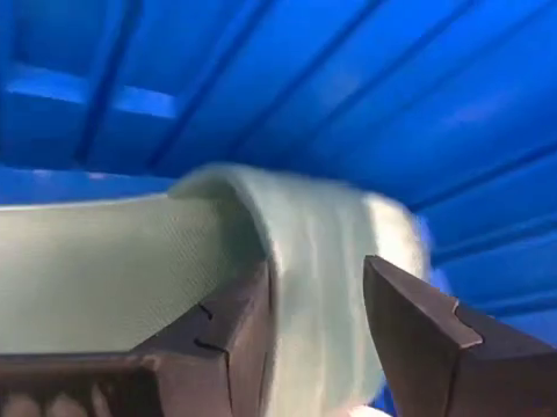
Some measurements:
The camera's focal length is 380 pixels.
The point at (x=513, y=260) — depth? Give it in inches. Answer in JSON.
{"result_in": 6.9}
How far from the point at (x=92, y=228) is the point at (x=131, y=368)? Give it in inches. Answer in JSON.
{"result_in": 4.7}
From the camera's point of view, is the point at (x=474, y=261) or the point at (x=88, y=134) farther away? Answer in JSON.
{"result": "point at (x=474, y=261)"}
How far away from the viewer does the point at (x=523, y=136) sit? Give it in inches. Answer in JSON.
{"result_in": 6.7}
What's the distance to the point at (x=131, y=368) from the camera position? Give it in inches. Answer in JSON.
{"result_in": 1.4}
